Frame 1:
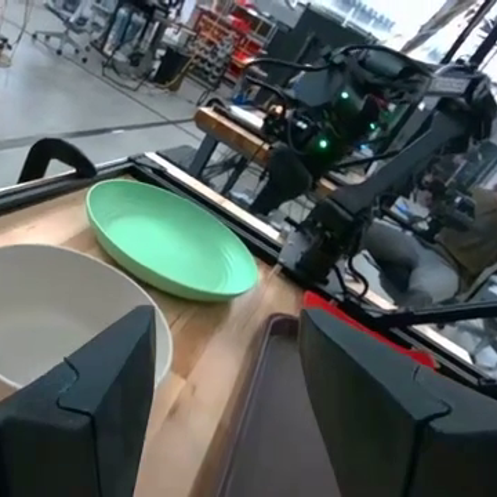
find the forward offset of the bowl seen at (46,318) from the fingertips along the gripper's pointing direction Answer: 26.1 cm
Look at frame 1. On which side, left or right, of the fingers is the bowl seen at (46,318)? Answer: Left
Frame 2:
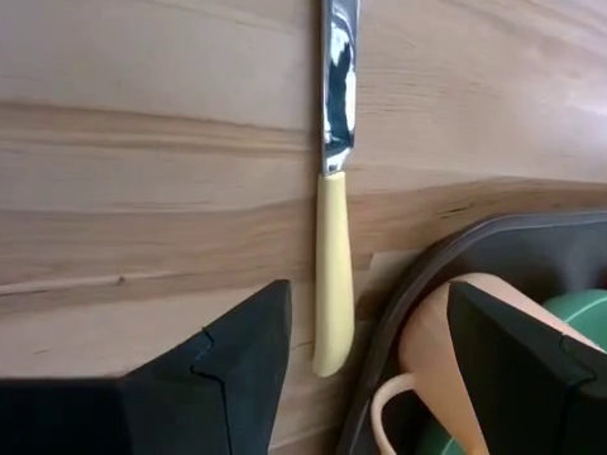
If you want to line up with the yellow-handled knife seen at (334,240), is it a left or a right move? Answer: Left
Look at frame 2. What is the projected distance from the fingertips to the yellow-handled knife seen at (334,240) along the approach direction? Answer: 6.2 cm
